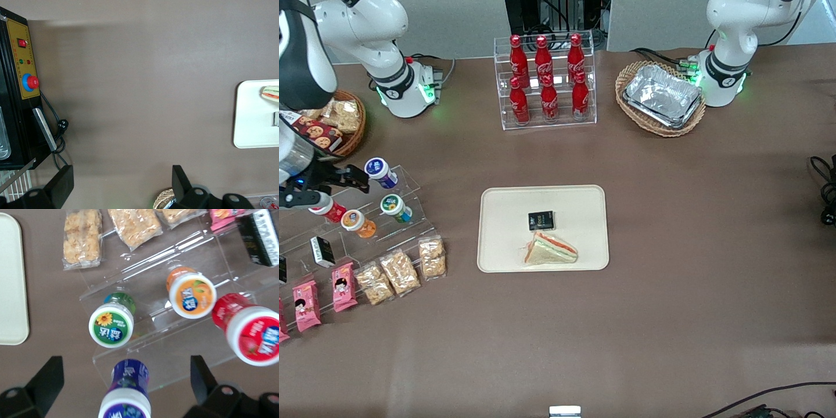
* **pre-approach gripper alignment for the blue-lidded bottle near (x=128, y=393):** Left 0 inches, then down 3 inches
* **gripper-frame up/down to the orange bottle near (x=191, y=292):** Up 1 inch
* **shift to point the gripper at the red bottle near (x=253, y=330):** Right 4 inches, then up 0 inches
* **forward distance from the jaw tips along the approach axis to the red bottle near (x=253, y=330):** 2 inches
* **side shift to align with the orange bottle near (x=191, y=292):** Right 3 inches
